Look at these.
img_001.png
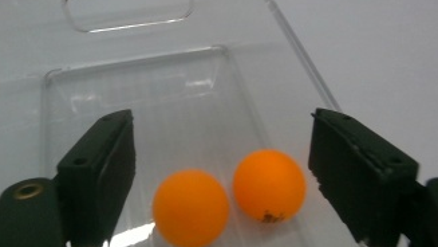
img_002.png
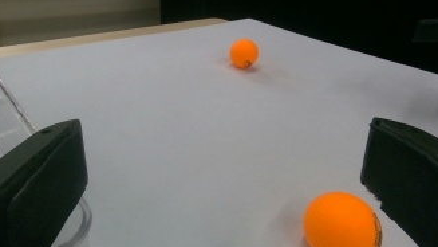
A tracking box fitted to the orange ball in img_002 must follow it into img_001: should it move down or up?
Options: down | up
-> down
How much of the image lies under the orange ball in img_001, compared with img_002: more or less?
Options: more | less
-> less
